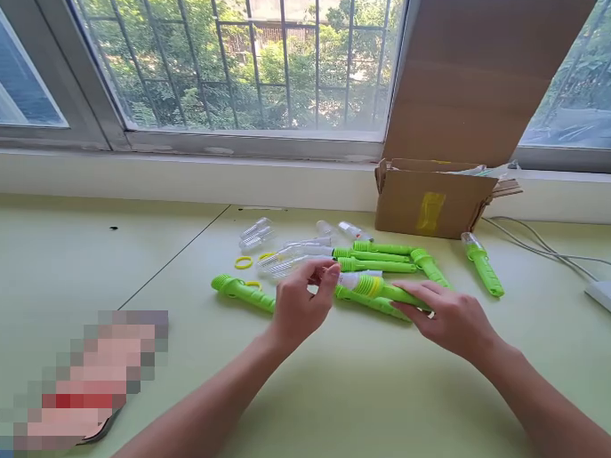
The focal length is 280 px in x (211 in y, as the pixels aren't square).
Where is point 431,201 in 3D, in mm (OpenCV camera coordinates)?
(255, -73, 529)

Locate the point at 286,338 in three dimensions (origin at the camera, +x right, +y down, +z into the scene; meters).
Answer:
(-0.018, 0.152, 0.313)

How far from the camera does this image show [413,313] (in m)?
0.331

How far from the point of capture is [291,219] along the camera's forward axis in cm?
63.2

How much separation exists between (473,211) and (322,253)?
0.322 m

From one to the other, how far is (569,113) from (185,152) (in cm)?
116.1

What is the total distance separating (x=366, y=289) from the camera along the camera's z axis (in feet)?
1.107

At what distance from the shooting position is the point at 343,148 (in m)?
0.658

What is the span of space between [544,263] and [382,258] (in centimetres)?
32.4

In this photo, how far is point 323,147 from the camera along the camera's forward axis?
671 millimetres

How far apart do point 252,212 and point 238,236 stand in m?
0.130

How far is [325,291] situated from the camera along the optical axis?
32.7cm

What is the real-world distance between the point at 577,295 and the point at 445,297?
336mm

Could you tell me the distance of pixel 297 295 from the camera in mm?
317

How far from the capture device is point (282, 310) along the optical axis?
317 mm

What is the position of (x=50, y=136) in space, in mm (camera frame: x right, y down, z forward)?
(-633, -310, 769)

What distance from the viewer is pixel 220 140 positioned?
0.702 meters
